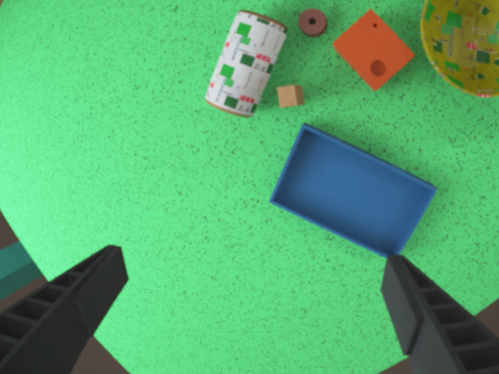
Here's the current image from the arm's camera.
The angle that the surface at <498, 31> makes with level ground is 49 deg.
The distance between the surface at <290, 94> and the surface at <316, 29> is 3.7 in.
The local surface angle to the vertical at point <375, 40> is 90 deg.
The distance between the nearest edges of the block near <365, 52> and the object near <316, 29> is 1.0 in.
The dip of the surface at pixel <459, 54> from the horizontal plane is 0 deg.
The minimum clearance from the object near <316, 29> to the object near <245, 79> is 0.6 in.
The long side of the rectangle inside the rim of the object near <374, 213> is 7.0 in.
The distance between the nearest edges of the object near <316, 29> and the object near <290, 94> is 2.5 in.
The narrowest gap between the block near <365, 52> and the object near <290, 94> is 2.5 in.
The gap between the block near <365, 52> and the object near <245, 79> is 2.3 in.
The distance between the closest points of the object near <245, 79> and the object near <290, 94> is 0.8 in.
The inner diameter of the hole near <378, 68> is 0.7 in.
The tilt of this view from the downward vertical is 23 deg.
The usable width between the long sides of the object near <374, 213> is 4.1 in.
